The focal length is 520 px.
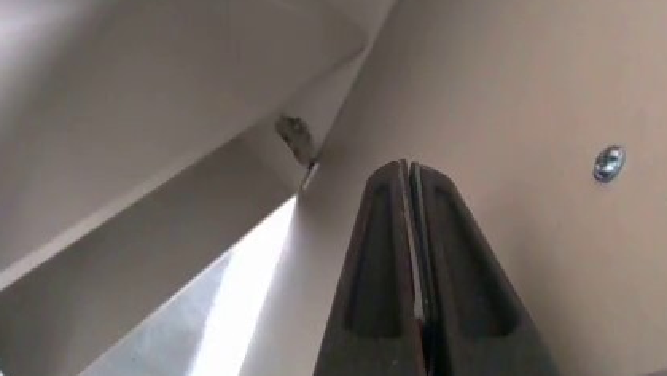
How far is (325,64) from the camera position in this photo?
1.509 feet

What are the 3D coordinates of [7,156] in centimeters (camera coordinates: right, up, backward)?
(-19.6, 1.8, -32.7)

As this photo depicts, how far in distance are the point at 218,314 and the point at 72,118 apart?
1.309ft

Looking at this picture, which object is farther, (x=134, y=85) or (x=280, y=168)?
(x=280, y=168)

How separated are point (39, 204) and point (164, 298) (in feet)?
0.973

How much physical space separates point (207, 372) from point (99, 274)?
187 mm

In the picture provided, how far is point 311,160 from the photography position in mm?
634

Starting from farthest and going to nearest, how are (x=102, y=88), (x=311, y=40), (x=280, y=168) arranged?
(x=280, y=168) → (x=311, y=40) → (x=102, y=88)

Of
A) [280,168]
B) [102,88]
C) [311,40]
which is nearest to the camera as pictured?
[102,88]

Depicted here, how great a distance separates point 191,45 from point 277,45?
0.236 feet

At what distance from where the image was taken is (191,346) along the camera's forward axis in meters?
0.661

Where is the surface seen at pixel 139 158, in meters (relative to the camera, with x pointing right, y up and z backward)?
(-0.129, 0.020, -0.359)

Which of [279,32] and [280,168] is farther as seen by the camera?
[280,168]

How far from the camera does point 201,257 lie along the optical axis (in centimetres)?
63.1

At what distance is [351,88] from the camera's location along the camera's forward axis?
53.1 cm

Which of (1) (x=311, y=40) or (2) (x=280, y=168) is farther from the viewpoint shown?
(2) (x=280, y=168)

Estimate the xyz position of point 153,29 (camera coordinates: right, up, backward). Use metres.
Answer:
(-0.139, 0.123, -0.417)

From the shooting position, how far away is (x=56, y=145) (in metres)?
0.342

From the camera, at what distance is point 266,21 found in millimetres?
461

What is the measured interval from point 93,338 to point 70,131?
0.931ft

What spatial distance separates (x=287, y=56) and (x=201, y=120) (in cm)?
10.3

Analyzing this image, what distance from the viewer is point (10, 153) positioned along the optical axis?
329mm

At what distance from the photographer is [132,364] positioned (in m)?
0.626
